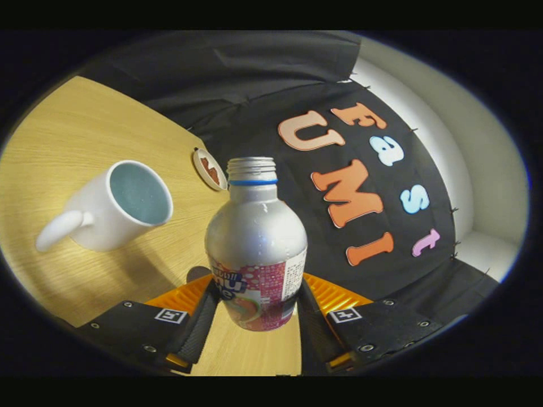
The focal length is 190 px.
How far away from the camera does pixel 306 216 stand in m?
0.86

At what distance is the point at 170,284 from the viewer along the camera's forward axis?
20.3 cm

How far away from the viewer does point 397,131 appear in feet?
2.75

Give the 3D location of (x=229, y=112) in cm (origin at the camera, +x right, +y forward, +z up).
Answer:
(-23.2, 90.1, 69.3)

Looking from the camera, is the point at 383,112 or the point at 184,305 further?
the point at 383,112

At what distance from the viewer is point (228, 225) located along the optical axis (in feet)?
0.32

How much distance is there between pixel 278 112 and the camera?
90.7cm

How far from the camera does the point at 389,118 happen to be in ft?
2.77

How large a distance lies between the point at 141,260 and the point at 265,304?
186 millimetres

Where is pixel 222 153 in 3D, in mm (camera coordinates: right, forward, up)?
(-256, 936, 348)

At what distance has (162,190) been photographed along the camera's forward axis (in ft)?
0.50

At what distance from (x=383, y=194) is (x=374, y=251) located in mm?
383

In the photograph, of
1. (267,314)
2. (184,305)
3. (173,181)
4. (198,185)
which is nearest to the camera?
(184,305)

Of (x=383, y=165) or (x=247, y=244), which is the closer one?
(x=247, y=244)

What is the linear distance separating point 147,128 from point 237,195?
1.579 ft

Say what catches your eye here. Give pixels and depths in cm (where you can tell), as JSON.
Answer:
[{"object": "aluminium bottle", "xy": [255, 249], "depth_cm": 8.9}, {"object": "small round coaster", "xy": [209, 168]}, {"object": "white mug", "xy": [112, 206]}, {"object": "wooden table", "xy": [73, 135]}]

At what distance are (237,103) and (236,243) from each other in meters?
1.12

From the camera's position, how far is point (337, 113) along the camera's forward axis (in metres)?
0.87
